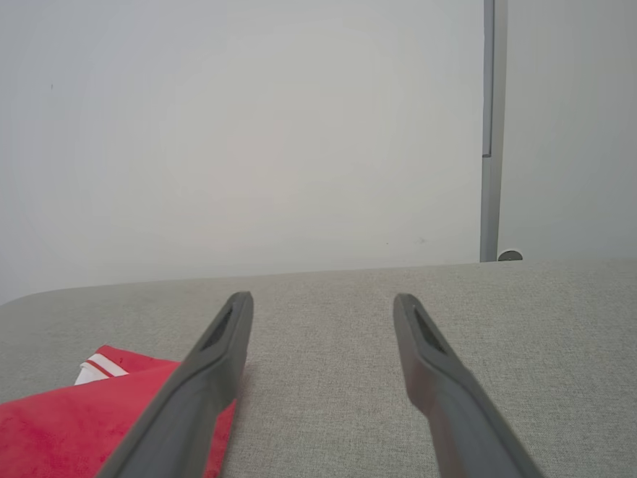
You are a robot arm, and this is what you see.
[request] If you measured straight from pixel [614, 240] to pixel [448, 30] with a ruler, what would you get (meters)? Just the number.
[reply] 0.480
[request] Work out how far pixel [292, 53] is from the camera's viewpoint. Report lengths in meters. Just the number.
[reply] 0.593
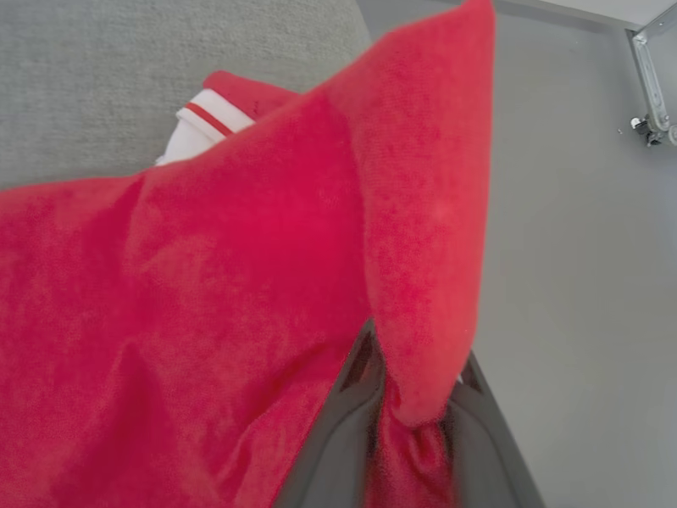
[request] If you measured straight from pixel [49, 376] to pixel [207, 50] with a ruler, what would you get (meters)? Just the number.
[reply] 0.178
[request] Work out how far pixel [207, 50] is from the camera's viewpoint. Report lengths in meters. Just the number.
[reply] 0.247
